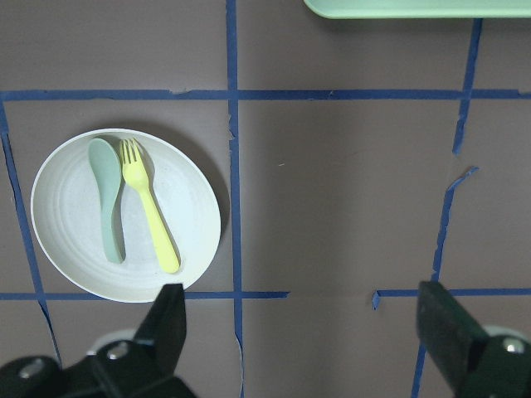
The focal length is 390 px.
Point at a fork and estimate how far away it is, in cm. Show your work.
Pixel: (133, 170)
Opposite edges: (123, 140), (170, 273)
Size in the image = sqrt((170 - 123)^2 + (273 - 140)^2) = 141 px
True size: about 15.7 cm
Depth = focal length * true size / size in the image = 390 * 15.7 / 141 = 43.4 cm
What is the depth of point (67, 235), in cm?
42.9
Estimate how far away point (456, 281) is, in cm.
47.1
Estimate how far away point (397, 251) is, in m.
0.456
